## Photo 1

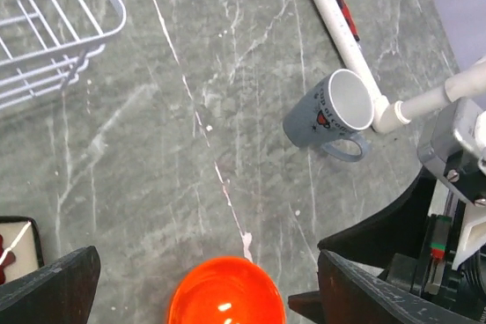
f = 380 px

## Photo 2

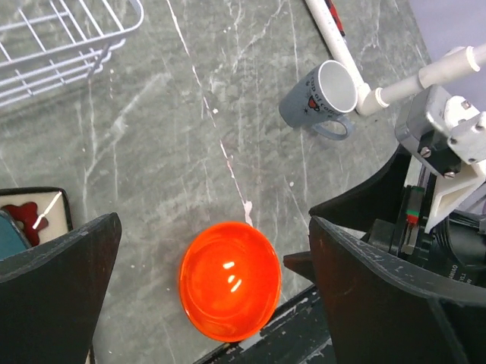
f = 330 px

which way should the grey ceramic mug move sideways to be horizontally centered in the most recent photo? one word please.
left
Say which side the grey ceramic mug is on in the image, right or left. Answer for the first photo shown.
right
